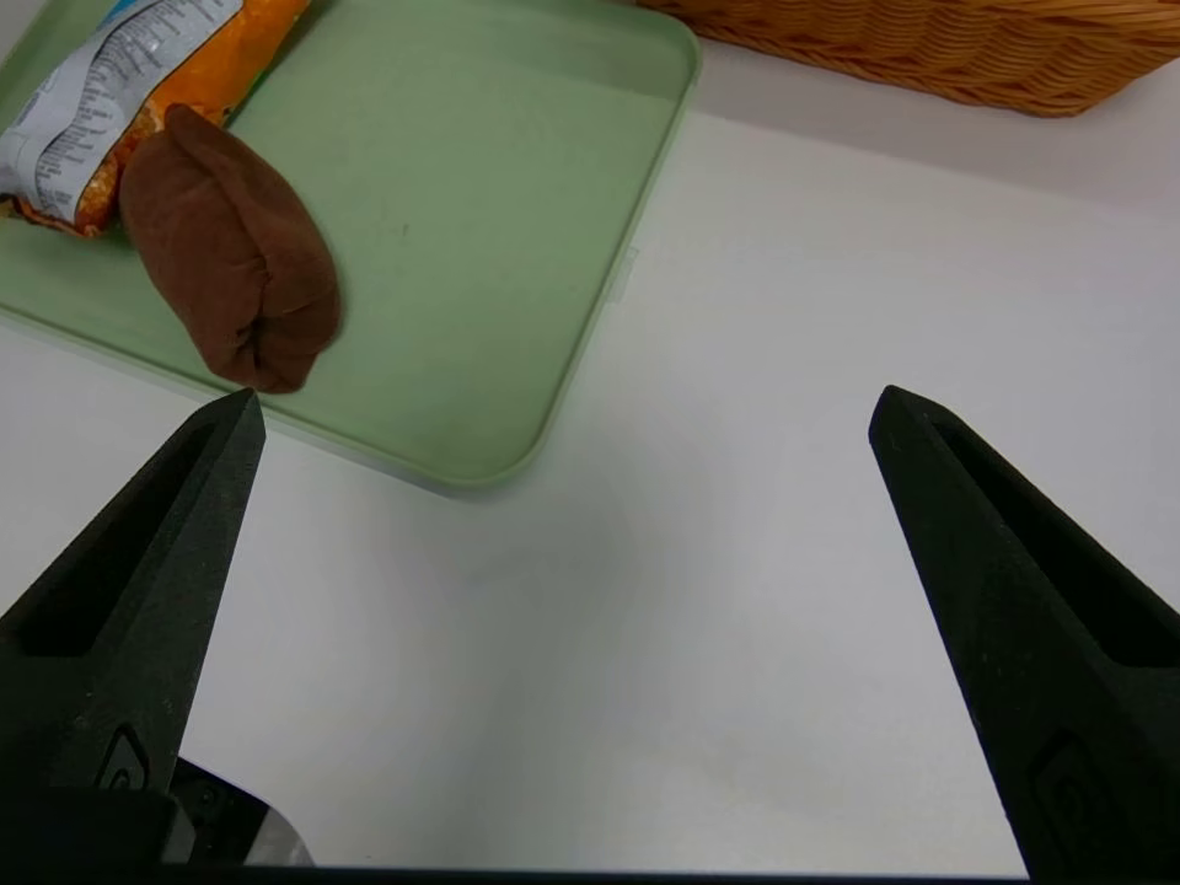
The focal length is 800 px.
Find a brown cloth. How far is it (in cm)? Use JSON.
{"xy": [219, 223], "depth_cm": 32.4}
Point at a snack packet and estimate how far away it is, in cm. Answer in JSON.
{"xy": [175, 51], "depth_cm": 38.1}
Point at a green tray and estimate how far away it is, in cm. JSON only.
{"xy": [465, 121], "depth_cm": 40.6}
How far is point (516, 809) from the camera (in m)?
0.30
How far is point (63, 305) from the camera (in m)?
0.40
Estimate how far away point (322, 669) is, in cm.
32.8
